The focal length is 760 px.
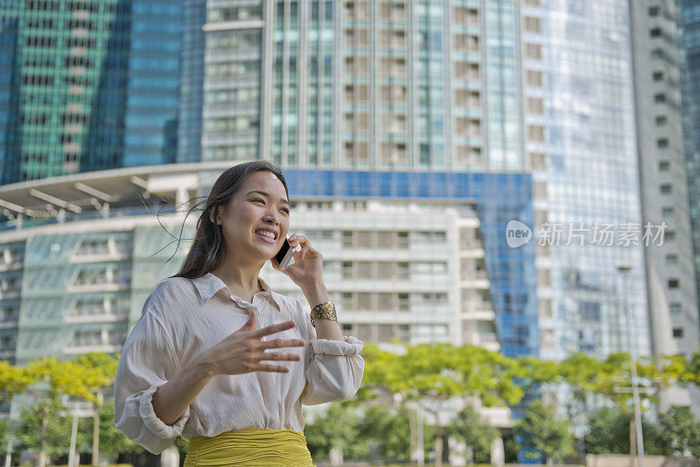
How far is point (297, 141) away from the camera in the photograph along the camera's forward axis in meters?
41.3

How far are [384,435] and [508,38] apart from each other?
81.5ft

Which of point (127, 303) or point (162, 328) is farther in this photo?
point (127, 303)

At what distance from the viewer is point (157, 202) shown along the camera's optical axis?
2.33 metres

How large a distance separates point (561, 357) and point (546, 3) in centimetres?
2119

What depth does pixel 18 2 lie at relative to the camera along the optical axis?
48.2 metres

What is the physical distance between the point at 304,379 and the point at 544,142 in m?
43.7

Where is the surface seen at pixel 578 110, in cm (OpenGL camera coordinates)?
(1379, 741, -4575)

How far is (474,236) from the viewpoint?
39.9 metres

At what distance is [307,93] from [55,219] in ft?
50.3

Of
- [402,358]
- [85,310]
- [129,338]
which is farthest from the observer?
[85,310]

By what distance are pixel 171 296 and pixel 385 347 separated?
35.8 metres

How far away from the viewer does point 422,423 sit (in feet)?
98.9

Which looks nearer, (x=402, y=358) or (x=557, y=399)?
(x=402, y=358)

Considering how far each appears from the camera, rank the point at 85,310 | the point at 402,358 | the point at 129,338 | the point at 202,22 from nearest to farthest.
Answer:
1. the point at 129,338
2. the point at 402,358
3. the point at 85,310
4. the point at 202,22

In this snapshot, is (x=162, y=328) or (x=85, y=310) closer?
(x=162, y=328)

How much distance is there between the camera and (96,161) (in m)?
46.7

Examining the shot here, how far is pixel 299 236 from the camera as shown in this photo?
212cm

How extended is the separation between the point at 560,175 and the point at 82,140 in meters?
29.1

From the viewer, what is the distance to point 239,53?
43.7 metres

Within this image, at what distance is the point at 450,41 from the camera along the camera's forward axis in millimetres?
42406

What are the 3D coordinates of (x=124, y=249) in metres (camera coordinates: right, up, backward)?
(-11.10, -0.80, -37.38)

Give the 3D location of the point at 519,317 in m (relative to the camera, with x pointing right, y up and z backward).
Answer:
(8.61, -4.29, -38.59)
